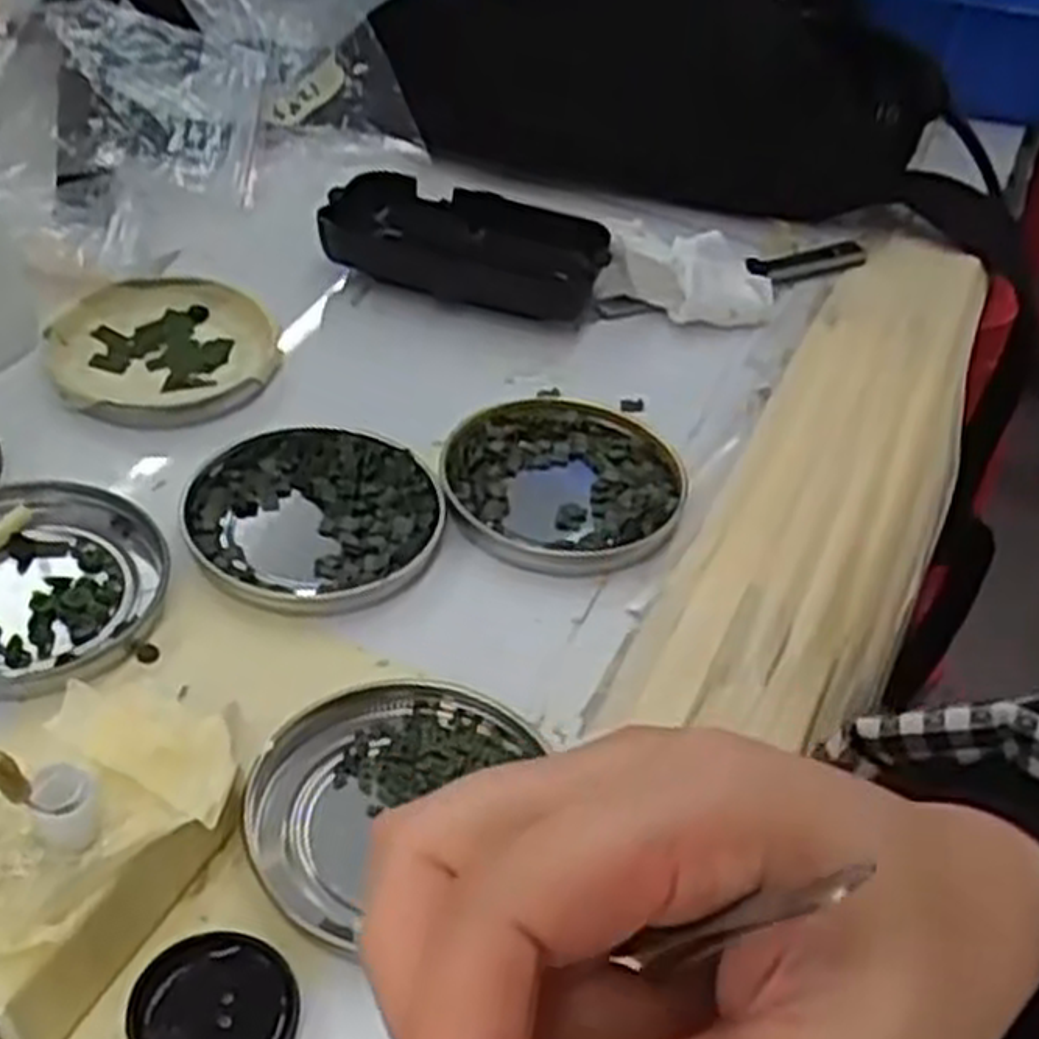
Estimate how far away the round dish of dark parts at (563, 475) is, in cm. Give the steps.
Opposite edges: (440, 486), (687, 486)
Actual size ~ 8.1 cm
Size in the image = 687 - 440 = 247 px
Focal length ~ 1190 px
Distance = focal length * actual size / size in the image = 1190 * 8.1 / 247 = 39.0 cm
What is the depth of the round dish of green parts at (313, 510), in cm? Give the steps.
Opposite edges: (180, 520), (446, 520)
Actual size ~ 8.3 cm
Size in the image = 446 - 180 = 266 px
Distance = focal length * actual size / size in the image = 1190 * 8.3 / 266 = 37.1 cm
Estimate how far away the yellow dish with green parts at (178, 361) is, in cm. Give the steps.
Opposite edges: (43, 354), (282, 354)
Actual size ~ 8.6 cm
Size in the image = 282 - 43 = 239 px
Distance = focal length * actual size / size in the image = 1190 * 8.6 / 239 = 42.8 cm
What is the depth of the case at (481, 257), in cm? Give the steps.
Opposite edges: (316, 213), (599, 273)
Actual size ~ 11.5 cm
Size in the image = sqrt((599 - 316)**2 + (273 - 213)**2) = 289 px
Distance = focal length * actual size / size in the image = 1190 * 11.5 / 289 = 47.4 cm
